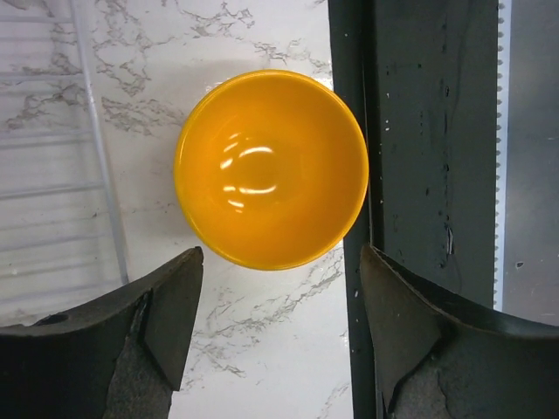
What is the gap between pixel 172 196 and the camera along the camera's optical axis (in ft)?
0.759

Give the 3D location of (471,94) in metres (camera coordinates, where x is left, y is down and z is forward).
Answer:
(-0.155, -0.096, 0.281)

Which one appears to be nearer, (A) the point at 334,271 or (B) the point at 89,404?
(B) the point at 89,404

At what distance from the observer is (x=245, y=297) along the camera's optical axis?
257mm

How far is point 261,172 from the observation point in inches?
9.10

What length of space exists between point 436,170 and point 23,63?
0.296 meters

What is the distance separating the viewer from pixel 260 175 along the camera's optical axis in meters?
0.231

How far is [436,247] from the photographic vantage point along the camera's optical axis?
0.967 ft

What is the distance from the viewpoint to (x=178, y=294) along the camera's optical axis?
0.373 ft

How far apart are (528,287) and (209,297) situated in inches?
12.13

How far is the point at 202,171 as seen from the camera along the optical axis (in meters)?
0.195

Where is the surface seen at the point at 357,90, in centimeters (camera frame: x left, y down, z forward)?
(-5.6, -9.2, 26.0)

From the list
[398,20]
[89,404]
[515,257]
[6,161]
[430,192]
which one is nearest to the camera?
[89,404]

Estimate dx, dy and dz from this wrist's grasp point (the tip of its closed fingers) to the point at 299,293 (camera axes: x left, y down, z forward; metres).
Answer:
(-0.013, 0.047, 0.120)

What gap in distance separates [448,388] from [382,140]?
0.224 metres

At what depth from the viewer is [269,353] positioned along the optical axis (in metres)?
0.269

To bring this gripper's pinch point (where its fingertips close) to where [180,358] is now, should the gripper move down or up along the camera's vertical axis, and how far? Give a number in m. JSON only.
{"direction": "down", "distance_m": 0.031}

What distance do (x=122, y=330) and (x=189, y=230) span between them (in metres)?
0.165

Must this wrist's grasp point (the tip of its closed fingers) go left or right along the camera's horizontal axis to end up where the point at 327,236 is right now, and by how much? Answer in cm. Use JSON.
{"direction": "right", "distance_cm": 2.8}

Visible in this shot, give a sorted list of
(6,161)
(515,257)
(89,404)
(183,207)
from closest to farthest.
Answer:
(89,404), (183,207), (6,161), (515,257)

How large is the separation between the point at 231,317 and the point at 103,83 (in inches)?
7.11

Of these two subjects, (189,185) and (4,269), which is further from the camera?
(4,269)

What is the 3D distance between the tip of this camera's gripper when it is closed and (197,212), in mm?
61

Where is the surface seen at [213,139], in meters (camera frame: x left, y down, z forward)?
(0.041, -0.041, 0.197)

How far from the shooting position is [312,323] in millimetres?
276

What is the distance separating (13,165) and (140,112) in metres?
0.080

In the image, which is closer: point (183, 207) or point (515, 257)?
point (183, 207)
